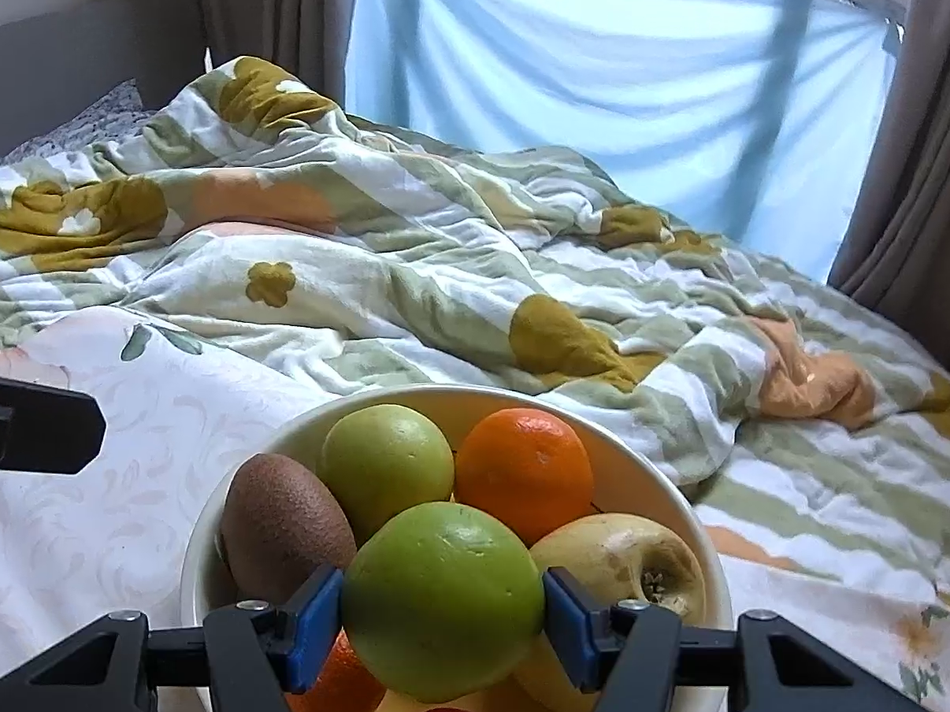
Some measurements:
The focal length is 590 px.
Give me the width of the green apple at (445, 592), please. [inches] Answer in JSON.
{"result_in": 1.8}
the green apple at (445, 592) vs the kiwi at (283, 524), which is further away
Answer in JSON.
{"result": "kiwi"}
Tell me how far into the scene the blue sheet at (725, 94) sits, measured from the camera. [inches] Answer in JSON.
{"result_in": 40.3}
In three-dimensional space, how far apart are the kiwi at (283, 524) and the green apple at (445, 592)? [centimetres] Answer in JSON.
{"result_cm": 8.1}
